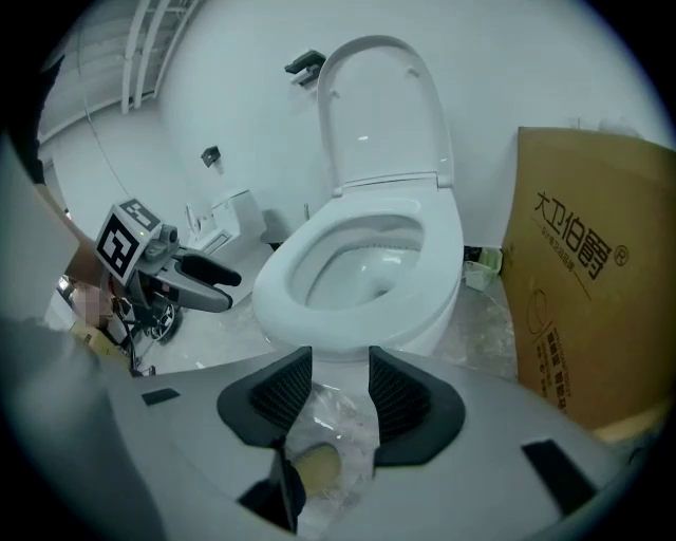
I'm trying to tell which is farther from the camera, the spot at <395, 331> or the spot at <390, 403>.

The more distant is the spot at <395, 331>.

What's the camera's distance to the spot at <396, 157>?

That's 40.9 centimeters.

Is the spot at <360, 191> at less than 21 centimeters from the camera?

no

